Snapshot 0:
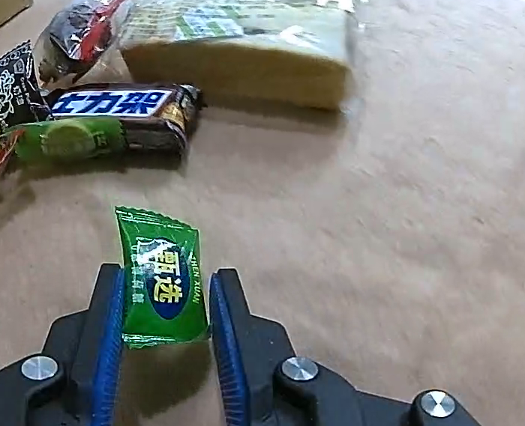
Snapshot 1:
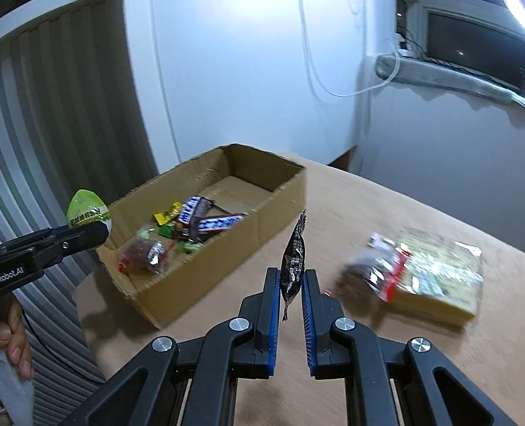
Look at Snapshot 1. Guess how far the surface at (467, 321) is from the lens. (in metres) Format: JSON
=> {"value_m": 0.159}
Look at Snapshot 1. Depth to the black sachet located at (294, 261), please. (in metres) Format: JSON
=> {"value_m": 0.120}
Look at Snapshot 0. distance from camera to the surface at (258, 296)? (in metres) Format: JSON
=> {"value_m": 0.142}
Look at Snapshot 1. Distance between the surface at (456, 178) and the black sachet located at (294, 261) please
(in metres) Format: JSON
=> {"value_m": 0.731}
